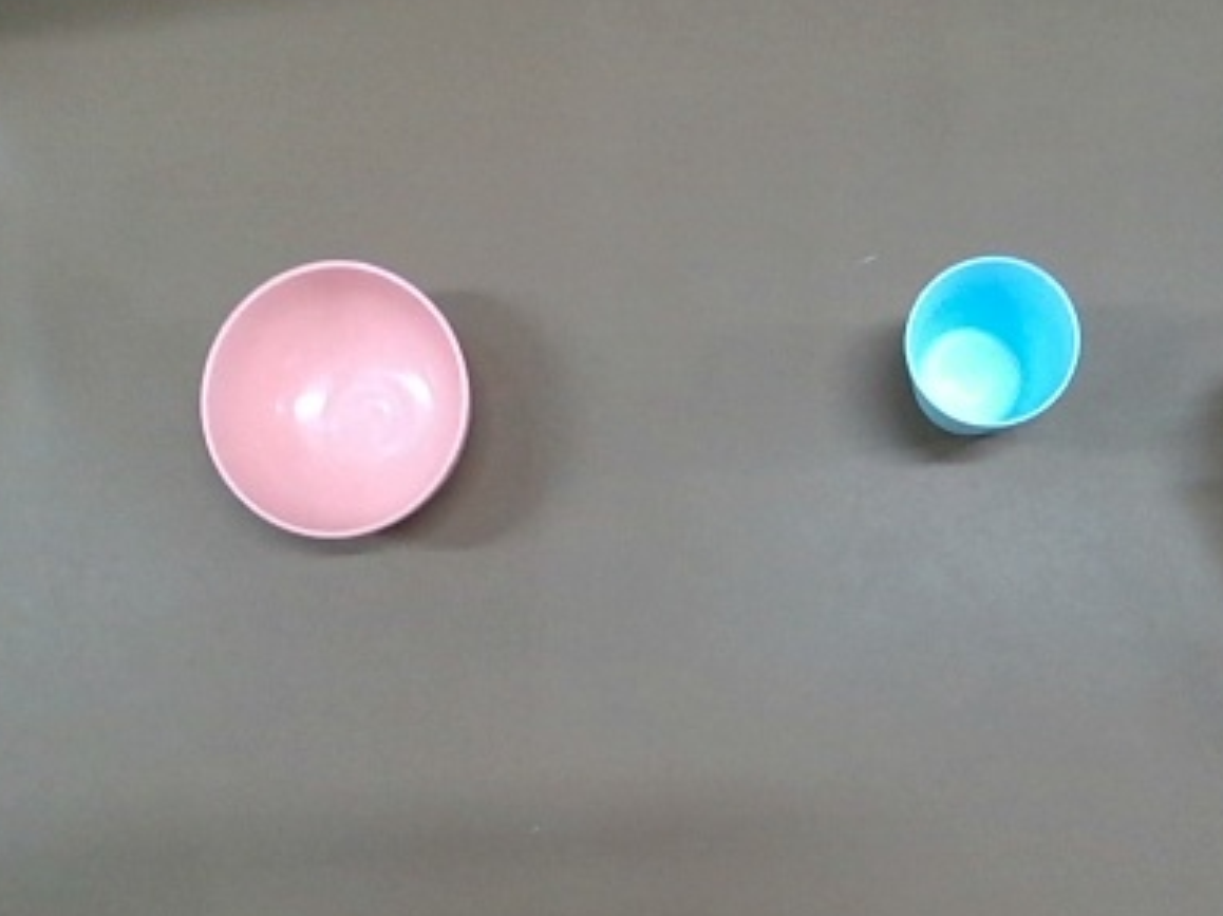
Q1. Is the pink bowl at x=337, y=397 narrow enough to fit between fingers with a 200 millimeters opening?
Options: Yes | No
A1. Yes

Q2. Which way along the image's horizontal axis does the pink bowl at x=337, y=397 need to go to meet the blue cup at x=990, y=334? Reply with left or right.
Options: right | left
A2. right

